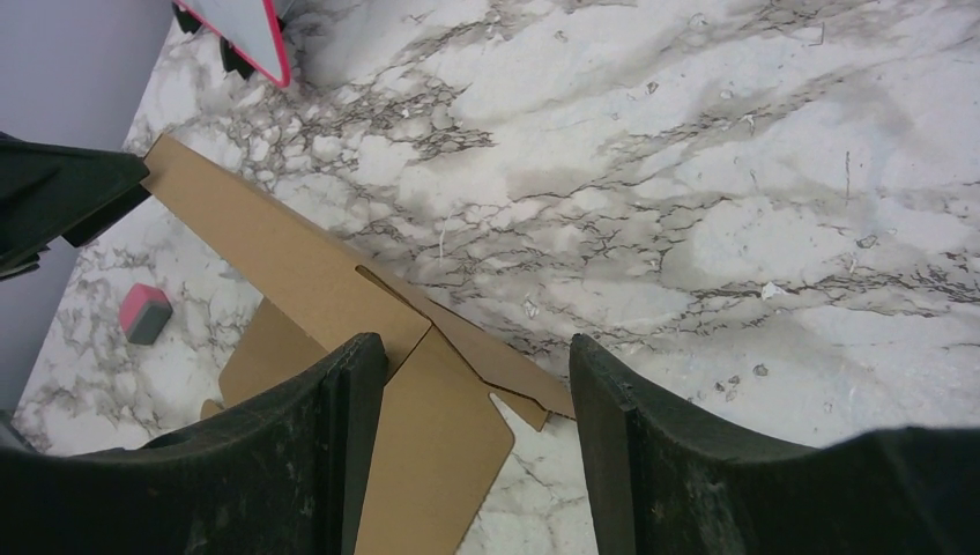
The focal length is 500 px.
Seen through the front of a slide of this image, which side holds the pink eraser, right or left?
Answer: left
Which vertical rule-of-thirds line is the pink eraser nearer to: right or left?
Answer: left
